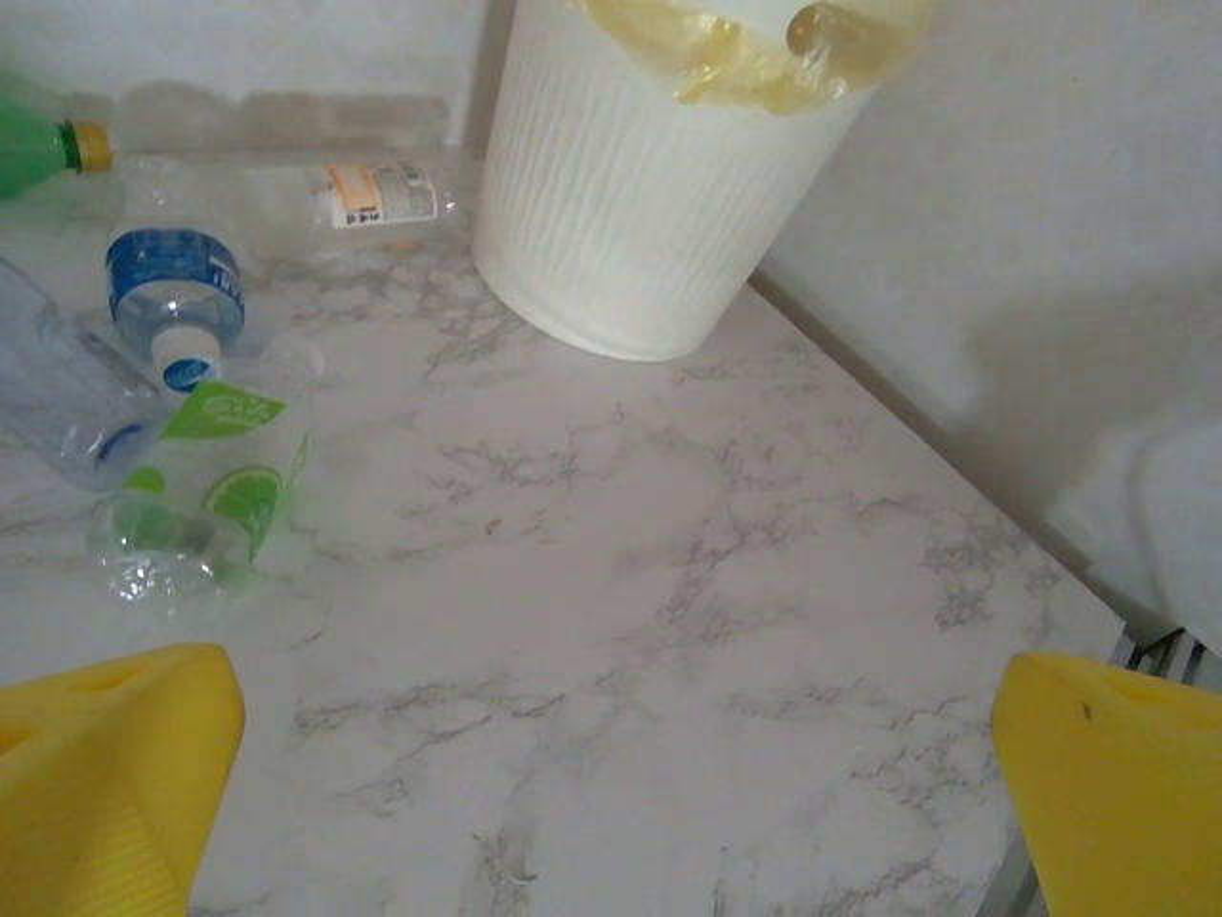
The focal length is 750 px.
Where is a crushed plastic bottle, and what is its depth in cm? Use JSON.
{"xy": [188, 520], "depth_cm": 30.2}
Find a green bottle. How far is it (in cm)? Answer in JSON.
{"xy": [41, 148], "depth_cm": 44.7}
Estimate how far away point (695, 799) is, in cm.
35.9
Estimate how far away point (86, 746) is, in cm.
7.0
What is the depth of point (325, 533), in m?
0.383
